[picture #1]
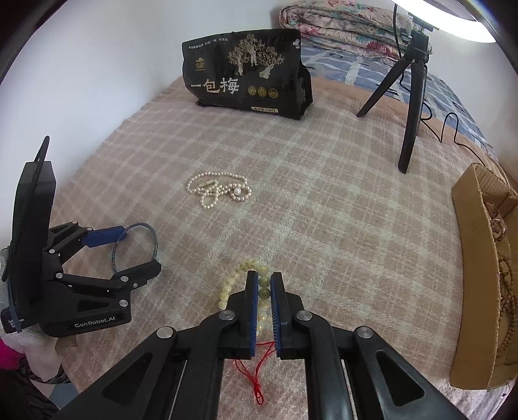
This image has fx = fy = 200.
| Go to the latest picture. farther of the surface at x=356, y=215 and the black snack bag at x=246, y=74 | The black snack bag at x=246, y=74 |
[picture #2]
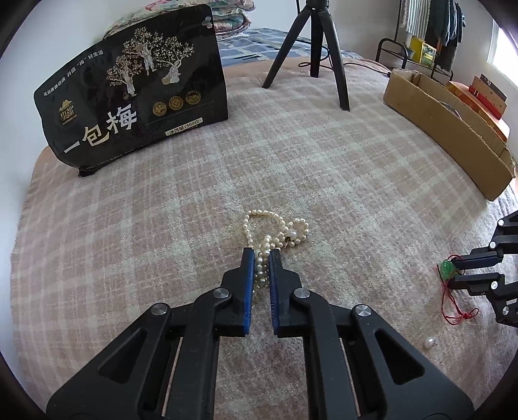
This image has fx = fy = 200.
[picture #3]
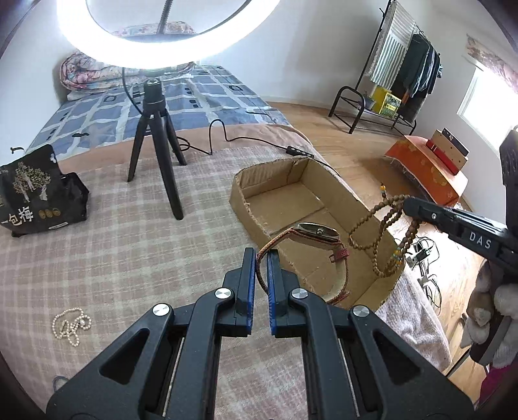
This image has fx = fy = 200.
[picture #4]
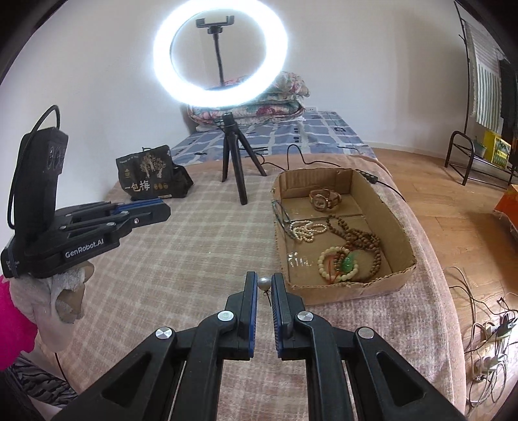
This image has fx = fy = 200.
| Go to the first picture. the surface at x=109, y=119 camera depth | 33.5cm |
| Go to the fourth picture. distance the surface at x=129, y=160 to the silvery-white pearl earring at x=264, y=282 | 55.9cm |
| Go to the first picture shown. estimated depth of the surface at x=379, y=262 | 15.5cm |
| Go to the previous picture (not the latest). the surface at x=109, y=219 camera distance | 24.9cm |
